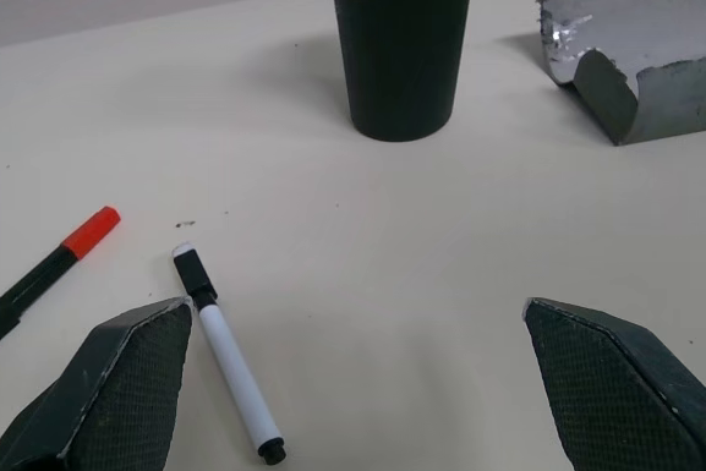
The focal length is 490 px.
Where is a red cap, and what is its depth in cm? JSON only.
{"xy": [92, 231], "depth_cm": 24.0}
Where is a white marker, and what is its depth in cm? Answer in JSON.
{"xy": [269, 443], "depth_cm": 15.7}
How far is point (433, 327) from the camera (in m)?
0.184
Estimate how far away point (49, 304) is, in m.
0.220
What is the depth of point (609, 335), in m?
0.075
